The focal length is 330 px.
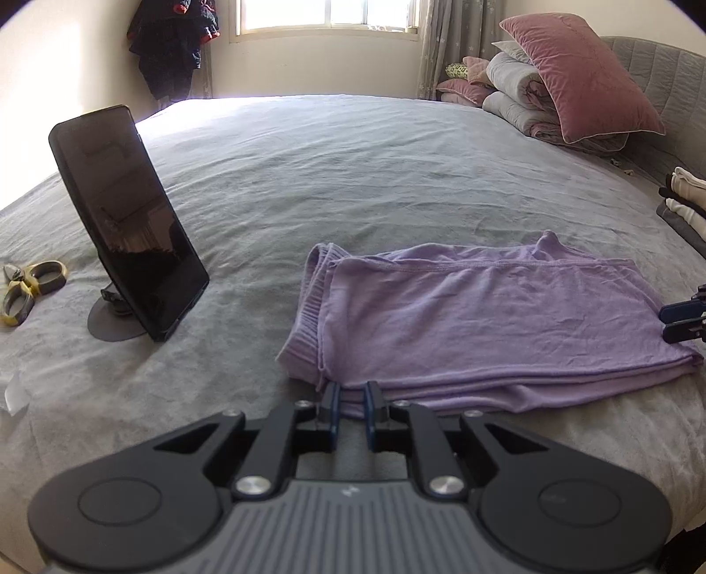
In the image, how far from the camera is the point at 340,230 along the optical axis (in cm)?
29.9

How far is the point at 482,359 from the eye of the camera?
182 millimetres

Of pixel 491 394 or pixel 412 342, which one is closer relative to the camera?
pixel 491 394

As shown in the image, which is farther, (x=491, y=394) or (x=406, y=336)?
(x=406, y=336)

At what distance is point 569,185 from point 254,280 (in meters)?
0.627

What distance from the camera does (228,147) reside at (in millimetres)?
546

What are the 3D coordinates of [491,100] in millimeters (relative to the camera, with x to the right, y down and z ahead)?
(657, -977, 1203)

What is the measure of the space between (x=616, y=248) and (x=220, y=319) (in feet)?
1.565

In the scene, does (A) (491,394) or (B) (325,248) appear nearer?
(A) (491,394)

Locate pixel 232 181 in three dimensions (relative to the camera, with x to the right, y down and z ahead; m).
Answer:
(-0.159, -0.174, 0.401)

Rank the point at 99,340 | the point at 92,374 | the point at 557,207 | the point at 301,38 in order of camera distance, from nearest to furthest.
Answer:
the point at 92,374 → the point at 99,340 → the point at 557,207 → the point at 301,38

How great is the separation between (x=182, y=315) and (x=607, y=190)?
2.776 feet

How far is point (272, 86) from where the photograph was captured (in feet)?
6.768

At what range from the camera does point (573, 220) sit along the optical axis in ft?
1.251

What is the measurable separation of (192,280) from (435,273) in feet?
0.598

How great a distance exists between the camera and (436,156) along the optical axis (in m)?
0.528

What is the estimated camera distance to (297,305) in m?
0.225

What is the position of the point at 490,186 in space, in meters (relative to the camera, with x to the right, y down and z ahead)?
(0.208, -0.186, 0.437)

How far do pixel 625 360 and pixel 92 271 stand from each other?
0.478 meters

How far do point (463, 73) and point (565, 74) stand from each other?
4.182 feet

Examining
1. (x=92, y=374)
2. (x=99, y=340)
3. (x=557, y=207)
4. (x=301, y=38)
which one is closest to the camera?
(x=92, y=374)

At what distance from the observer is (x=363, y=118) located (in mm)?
809

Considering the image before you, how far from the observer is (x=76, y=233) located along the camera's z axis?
310 millimetres
